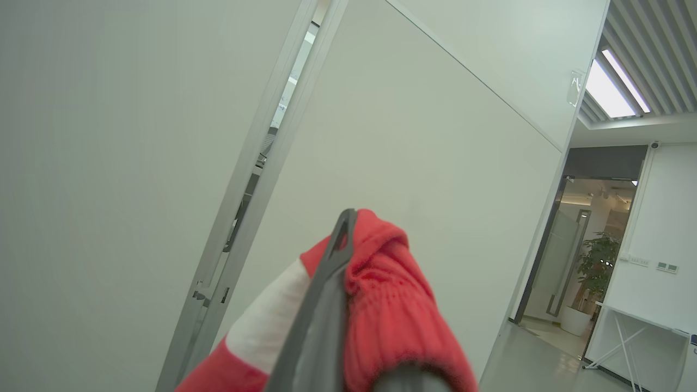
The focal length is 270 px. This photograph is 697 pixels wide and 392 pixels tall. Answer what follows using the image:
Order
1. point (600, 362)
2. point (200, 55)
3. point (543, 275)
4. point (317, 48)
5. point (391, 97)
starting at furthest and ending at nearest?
point (543, 275) > point (600, 362) > point (391, 97) > point (317, 48) > point (200, 55)

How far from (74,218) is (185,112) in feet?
0.861

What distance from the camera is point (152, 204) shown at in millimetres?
491

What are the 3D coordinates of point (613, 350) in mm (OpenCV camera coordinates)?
(2647, 1541, 2498)

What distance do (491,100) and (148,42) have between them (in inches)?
33.46

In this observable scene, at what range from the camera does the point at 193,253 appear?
1.740 ft

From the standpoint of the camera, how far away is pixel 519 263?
95.1 cm

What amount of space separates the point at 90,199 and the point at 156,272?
17.2cm

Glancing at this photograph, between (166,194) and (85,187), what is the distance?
0.123 m

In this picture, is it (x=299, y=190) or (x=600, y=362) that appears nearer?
(x=299, y=190)

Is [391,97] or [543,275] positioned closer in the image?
[391,97]

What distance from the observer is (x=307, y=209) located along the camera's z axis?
2.021 feet

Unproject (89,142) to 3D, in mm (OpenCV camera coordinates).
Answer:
(-439, -89, 439)

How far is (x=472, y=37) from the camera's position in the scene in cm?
73.5

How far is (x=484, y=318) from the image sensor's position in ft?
2.995

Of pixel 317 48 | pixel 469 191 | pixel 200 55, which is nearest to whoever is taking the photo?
pixel 200 55

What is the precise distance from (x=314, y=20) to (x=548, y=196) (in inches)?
38.35

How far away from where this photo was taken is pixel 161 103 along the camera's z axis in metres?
0.475

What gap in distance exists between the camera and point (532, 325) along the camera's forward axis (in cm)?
357.7

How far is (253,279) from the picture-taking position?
1.920 feet

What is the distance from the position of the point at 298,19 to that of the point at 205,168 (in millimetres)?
359

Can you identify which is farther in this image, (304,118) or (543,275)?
(543,275)

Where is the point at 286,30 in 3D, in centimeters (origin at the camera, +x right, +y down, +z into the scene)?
(-12.5, -33.8, 54.1)
